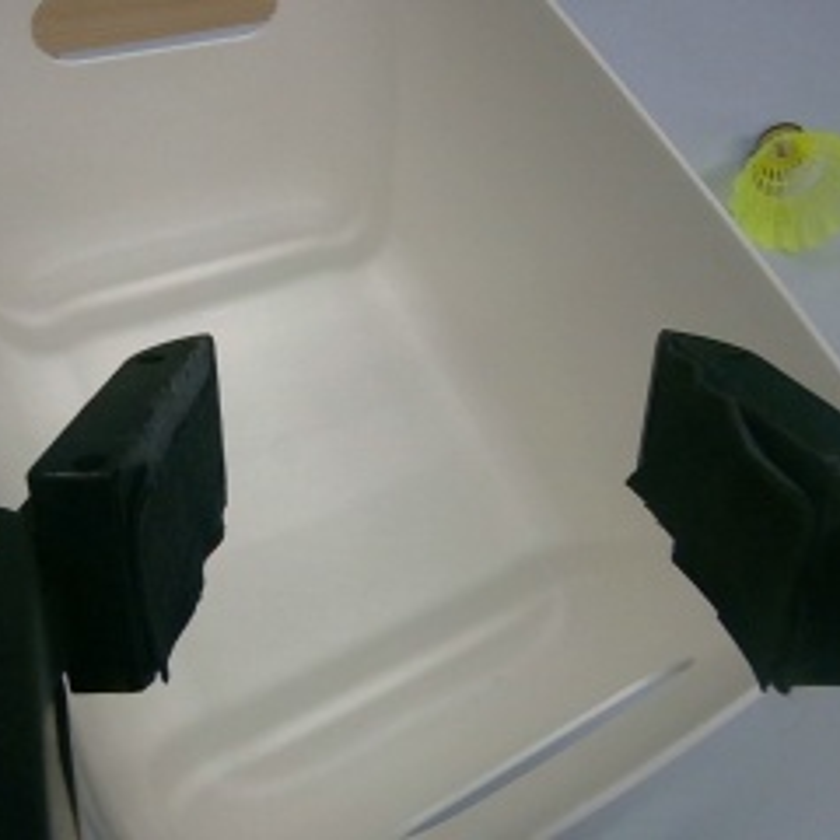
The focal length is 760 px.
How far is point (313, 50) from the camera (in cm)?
29.0
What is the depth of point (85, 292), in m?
0.310
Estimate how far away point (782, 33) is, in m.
0.515
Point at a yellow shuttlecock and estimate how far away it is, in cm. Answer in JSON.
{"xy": [799, 187], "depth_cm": 42.0}
